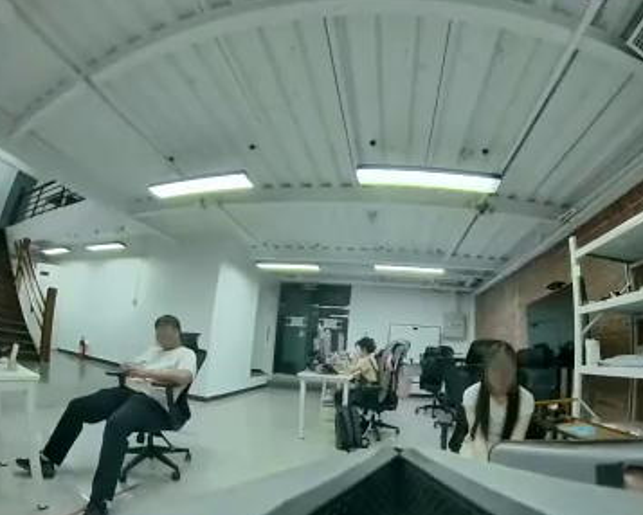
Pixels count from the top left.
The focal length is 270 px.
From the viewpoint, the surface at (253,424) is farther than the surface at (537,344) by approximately 96 centimetres.
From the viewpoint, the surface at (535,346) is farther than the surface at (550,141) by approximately 32 centimetres.
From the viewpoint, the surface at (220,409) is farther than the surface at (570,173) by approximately 162 centimetres.
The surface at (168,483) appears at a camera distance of 147 centimetres.
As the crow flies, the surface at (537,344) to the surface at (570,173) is 181 centimetres.
